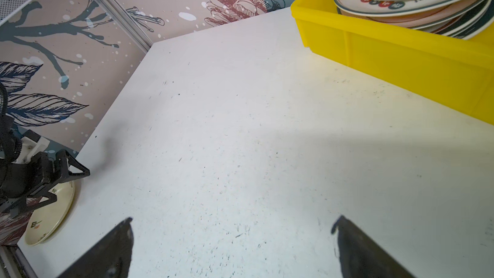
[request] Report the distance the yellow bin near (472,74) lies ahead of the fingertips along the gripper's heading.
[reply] 13.2 cm
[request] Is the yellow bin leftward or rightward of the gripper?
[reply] right
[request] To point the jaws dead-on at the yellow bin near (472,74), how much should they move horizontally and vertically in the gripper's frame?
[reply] right: 22.8 cm, then up: 3.1 cm
